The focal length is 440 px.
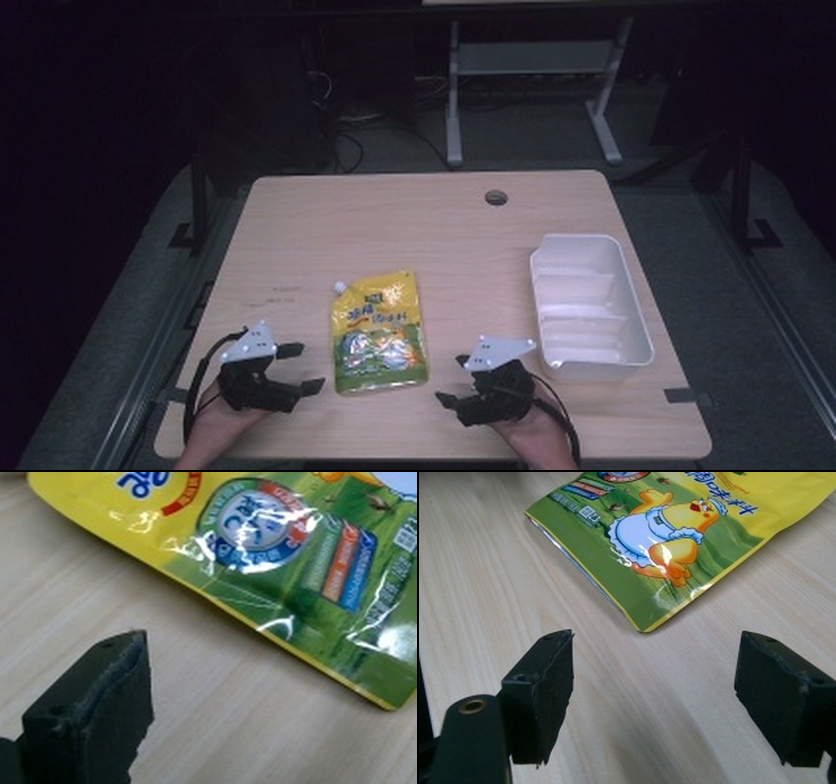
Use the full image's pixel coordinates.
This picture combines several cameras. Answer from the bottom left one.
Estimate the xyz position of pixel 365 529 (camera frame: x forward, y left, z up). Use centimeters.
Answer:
(15.6, -5.8, 3.7)

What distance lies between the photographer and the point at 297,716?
0.141 m

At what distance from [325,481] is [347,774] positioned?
11.1 cm

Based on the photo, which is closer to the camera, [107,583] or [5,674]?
[5,674]

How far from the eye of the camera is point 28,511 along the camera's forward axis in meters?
0.192

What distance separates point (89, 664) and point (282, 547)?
0.301ft

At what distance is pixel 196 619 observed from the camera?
0.162 metres

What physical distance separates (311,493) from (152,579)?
0.229ft

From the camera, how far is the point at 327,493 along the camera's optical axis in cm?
16.5

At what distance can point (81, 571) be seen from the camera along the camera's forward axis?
17.4 cm

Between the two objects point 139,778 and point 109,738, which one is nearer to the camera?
point 109,738

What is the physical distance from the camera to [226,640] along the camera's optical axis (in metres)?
0.157

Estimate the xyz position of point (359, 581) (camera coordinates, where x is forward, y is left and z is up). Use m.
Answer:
(0.146, -0.052, 0.016)

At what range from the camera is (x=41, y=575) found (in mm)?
173

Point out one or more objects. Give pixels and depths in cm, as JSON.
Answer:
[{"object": "pouch", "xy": [270, 519], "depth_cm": 15.9}]

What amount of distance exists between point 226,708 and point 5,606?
8.8 centimetres

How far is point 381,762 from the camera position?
0.431 feet

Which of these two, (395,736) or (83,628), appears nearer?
(395,736)
